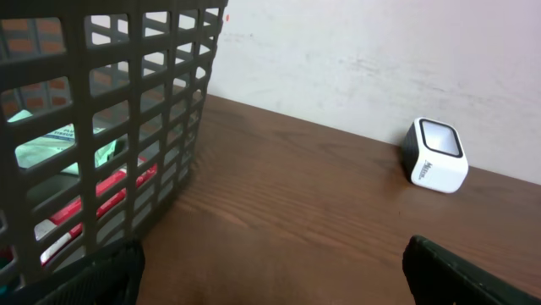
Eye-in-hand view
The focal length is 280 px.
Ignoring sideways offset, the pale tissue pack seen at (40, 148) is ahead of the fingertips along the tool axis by 7.0 inches.
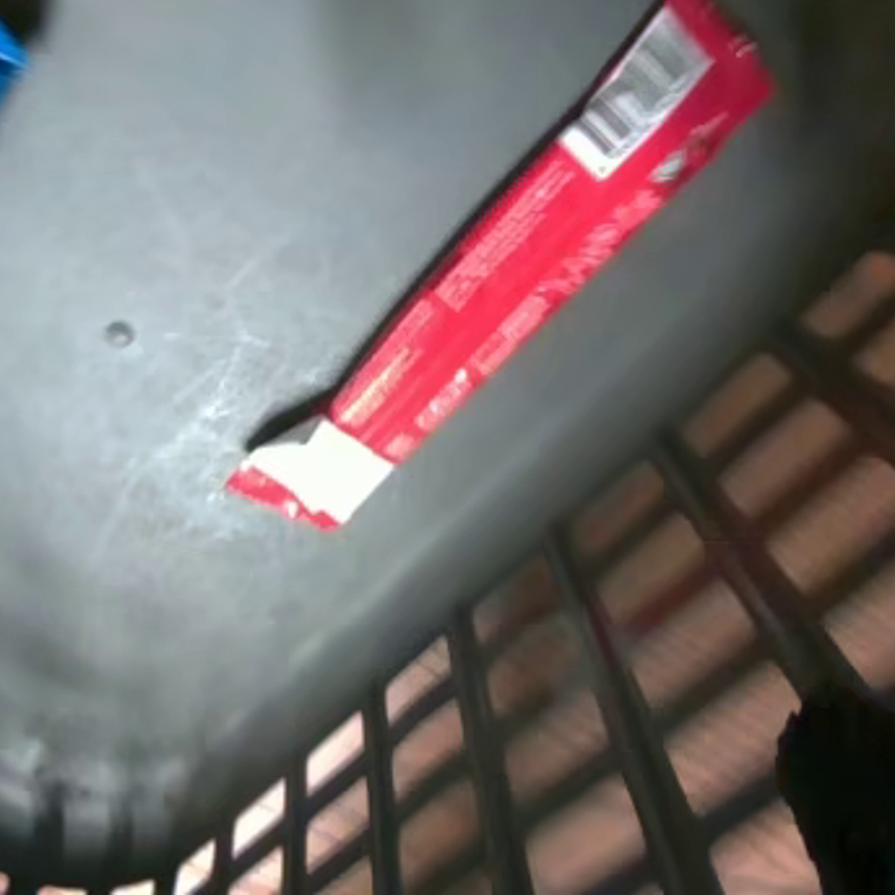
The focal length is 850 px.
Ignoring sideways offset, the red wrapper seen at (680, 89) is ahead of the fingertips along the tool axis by 4.8 inches.
